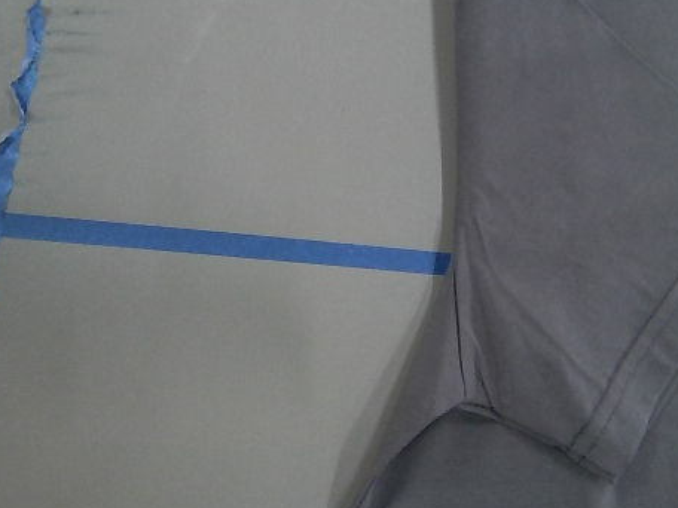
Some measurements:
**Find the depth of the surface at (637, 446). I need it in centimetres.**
28.4 centimeters

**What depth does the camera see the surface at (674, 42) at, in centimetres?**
33.0 centimeters

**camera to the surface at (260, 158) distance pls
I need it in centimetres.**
29.9 centimeters

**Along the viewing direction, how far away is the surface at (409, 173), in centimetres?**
30.3 centimeters

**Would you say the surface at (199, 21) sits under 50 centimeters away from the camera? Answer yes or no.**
Yes

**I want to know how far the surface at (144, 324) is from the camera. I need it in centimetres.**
27.9 centimeters

